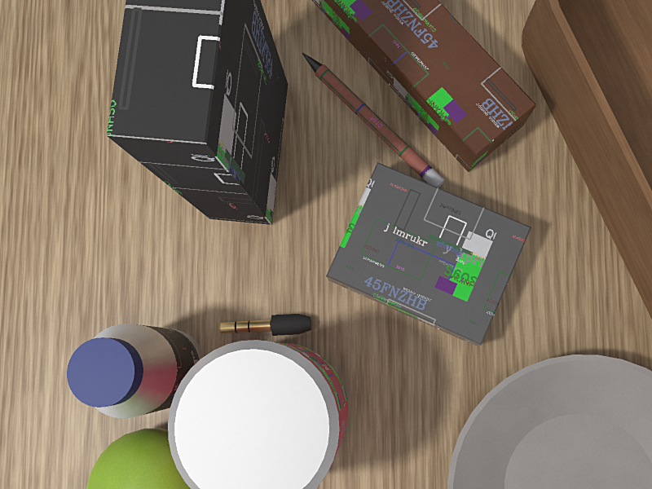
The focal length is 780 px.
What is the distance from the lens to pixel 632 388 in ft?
1.352

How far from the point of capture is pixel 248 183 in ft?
1.200

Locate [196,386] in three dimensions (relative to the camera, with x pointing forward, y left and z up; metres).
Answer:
(0.334, 0.056, -0.061)

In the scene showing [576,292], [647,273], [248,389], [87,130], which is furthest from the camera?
[87,130]

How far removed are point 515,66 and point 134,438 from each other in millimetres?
298

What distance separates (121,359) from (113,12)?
0.241 metres

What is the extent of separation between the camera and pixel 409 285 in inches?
16.36

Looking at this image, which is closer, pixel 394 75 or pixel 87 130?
pixel 394 75

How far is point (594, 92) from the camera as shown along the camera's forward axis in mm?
382

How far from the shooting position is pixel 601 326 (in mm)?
433

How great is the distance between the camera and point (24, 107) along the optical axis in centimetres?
47.3

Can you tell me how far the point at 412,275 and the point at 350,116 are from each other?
106 mm

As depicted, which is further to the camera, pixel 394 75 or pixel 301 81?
pixel 301 81

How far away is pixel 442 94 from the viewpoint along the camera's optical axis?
41.7 centimetres

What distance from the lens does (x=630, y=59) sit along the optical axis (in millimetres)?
450

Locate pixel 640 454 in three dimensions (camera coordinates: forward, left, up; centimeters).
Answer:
(41.9, -16.9, -11.3)

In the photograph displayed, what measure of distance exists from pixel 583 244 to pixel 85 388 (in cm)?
27.6
